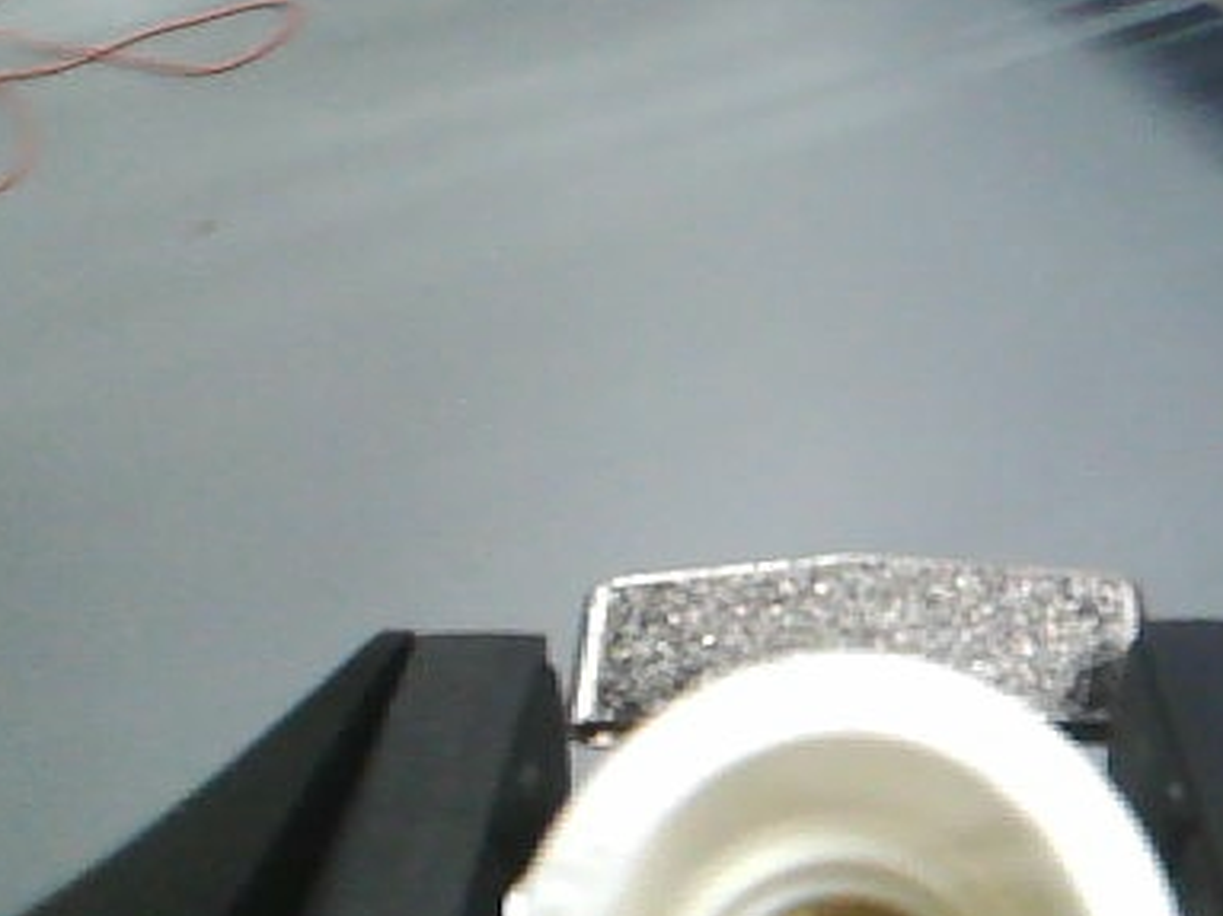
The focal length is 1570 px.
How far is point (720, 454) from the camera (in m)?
1.672
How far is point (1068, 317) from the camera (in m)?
1.802
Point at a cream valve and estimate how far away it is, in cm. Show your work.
Position in the image: (790, 809)
Endpoints: (518, 882), (1170, 882)
Size in pixels = 1170 − 518 = 652 px
Actual size ≈ 4.6 cm
Distance = focal length × actual size / size in pixels = 1570 × 4.6 / 652 = 11.1 cm
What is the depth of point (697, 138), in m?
2.098
